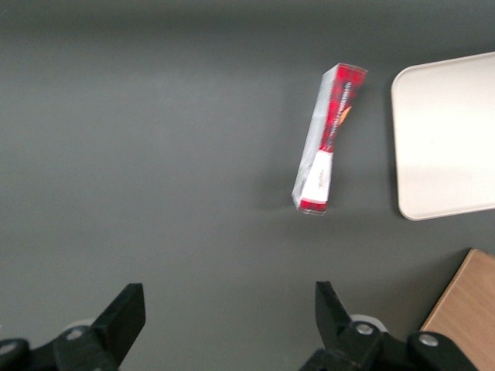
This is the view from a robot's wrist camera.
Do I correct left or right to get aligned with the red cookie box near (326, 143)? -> right
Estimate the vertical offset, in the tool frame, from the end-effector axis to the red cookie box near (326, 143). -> 7.3 cm up
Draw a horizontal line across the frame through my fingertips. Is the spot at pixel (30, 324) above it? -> no
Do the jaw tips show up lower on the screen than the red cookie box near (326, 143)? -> yes
